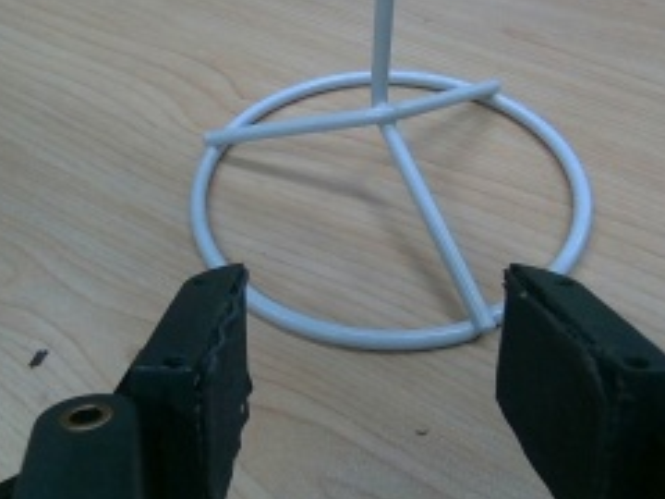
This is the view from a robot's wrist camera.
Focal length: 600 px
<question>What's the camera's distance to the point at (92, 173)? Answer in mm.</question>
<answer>224 millimeters</answer>
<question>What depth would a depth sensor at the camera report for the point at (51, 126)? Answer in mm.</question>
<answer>245 millimeters</answer>
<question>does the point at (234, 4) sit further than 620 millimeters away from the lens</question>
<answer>no</answer>
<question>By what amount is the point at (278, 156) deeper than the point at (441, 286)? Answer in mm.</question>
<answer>44 millimeters</answer>
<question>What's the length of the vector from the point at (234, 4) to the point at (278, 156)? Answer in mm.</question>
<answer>126 millimeters</answer>
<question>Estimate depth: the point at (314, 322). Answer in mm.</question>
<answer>170 millimeters</answer>
